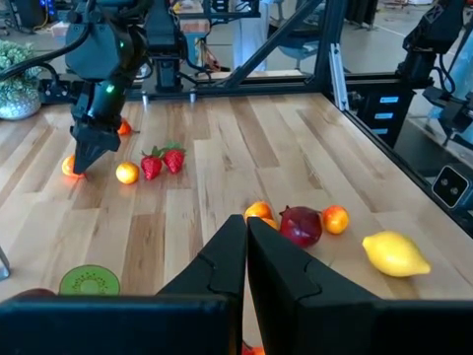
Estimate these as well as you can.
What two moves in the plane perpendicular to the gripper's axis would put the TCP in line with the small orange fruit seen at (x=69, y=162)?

0.228 metres left and 0.081 metres down

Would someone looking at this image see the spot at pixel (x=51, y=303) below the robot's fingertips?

yes

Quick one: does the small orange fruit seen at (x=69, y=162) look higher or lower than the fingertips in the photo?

higher

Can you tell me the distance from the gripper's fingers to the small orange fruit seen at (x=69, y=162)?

0.430 metres

